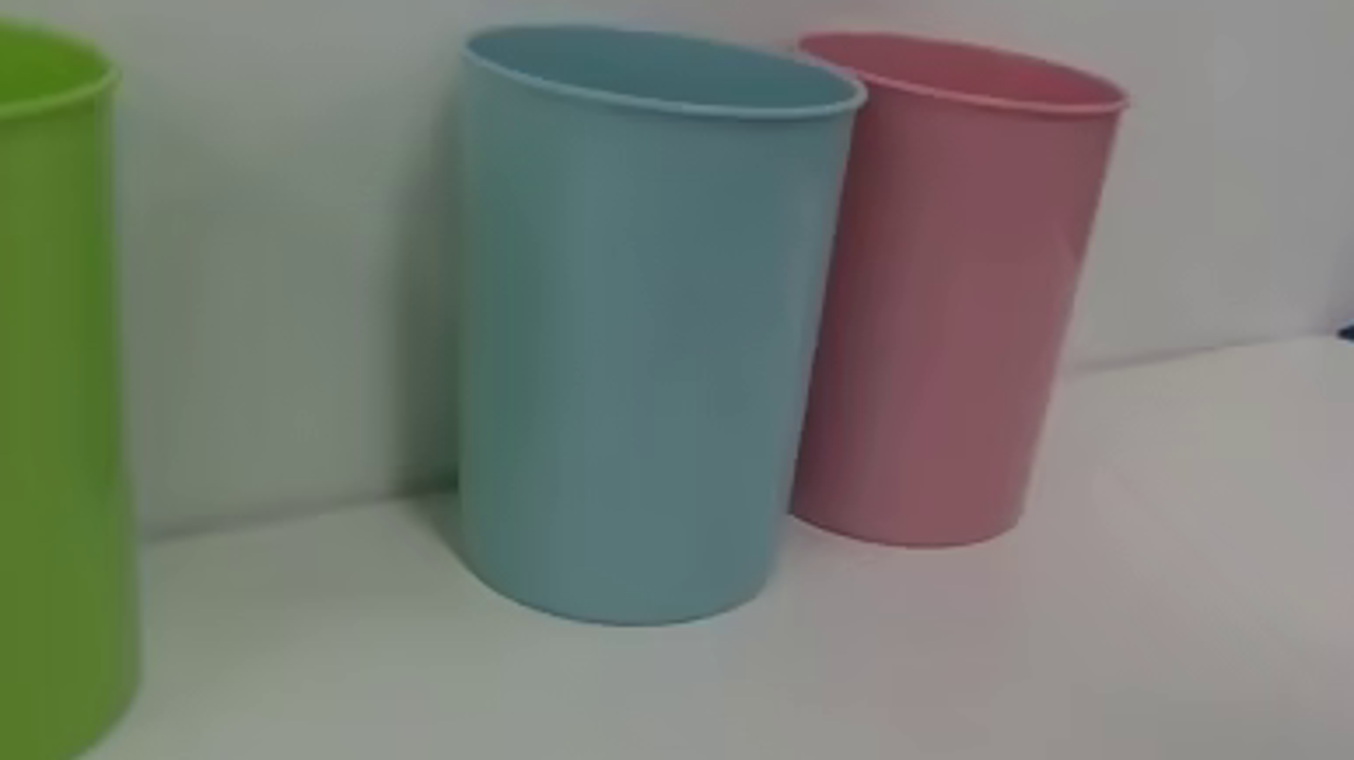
Q1. Across the image, toward the pink bin at (963, 222), which way does the light blue bin at (645, 274) need to go? Left or right?
A1. Right.

Q2. Is the width of the light blue bin at (645, 274) under 9 cm?
A2. No.

Q3. If the robot picked up the pink bin at (963, 222), would it need to carry it left or right to reach the lime green bin at (61, 642)?
A3. Left.

Q4. What vertical direction in the picture is the lime green bin at (61, 642) from the pink bin at (963, 222), up or down?
A4. Down.

Q5. To be placed on the lime green bin at (61, 642), does the light blue bin at (645, 274) have to go down or up in the frame?
A5. Down.

